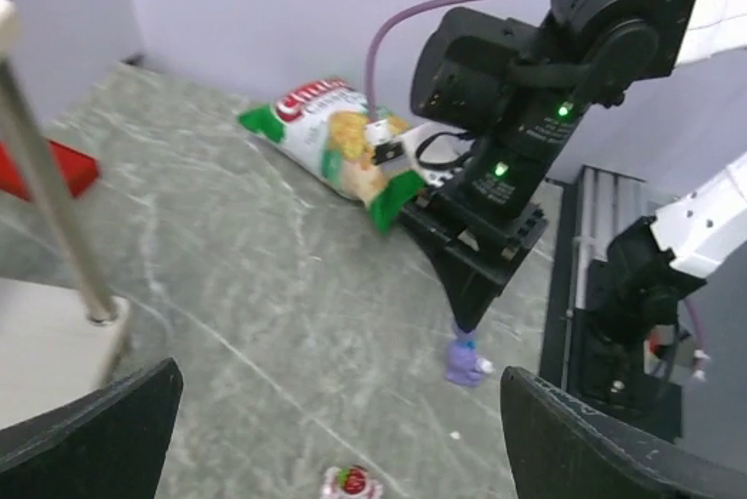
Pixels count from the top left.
- gap fingertips the silver post seen at [10, 110] (cm): 31.2
